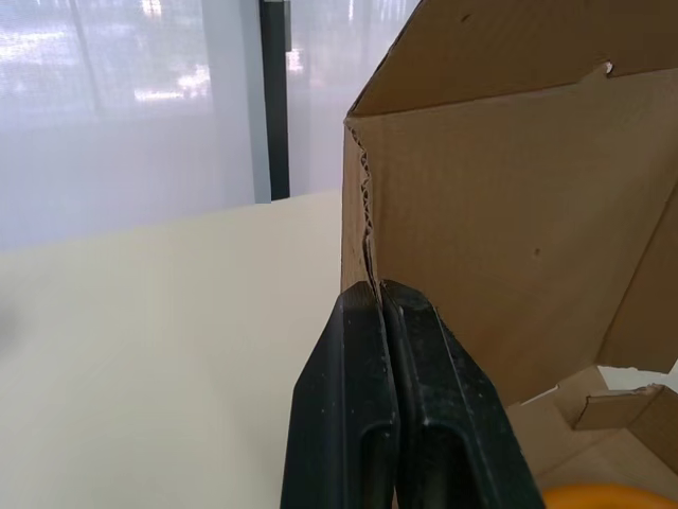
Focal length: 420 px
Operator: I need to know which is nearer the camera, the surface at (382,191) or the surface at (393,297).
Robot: The surface at (393,297)
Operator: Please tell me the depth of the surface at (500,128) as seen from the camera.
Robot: 144 millimetres
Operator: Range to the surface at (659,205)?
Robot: 219 millimetres
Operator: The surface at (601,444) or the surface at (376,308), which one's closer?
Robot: The surface at (376,308)
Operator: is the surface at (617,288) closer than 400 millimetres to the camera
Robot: Yes
